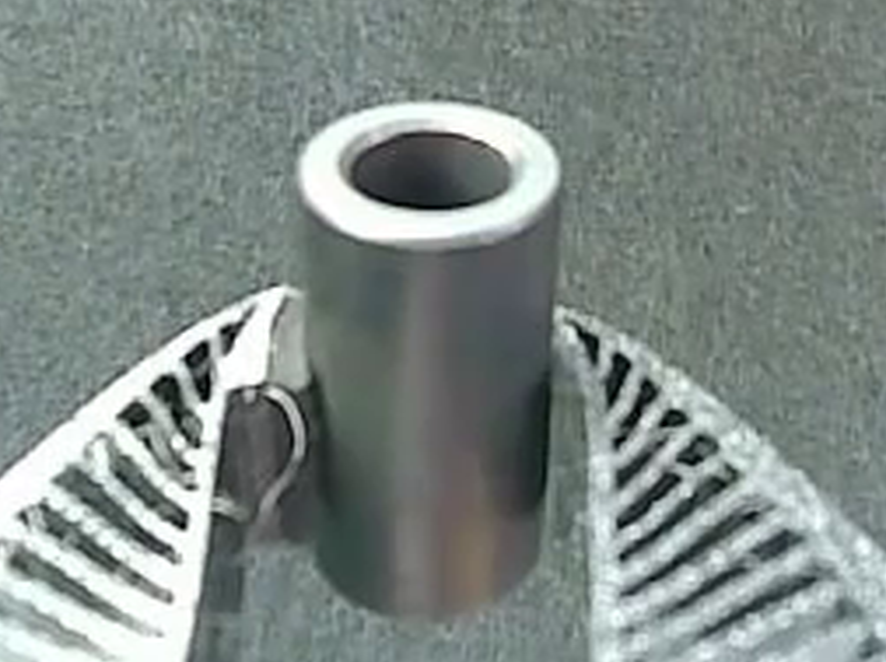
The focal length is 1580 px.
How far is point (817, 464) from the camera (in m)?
0.243
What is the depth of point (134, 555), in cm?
9.5
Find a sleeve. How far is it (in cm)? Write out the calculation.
Location: (428, 439)
Edges: (309, 360), (551, 360)
Size in pixels = 551 - 309 = 242 px
Physical size ≈ 1.7 cm
Depth = focal length * physical size / size in pixels = 1580 * 1.7 / 242 = 11.1 cm
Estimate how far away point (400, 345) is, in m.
0.106
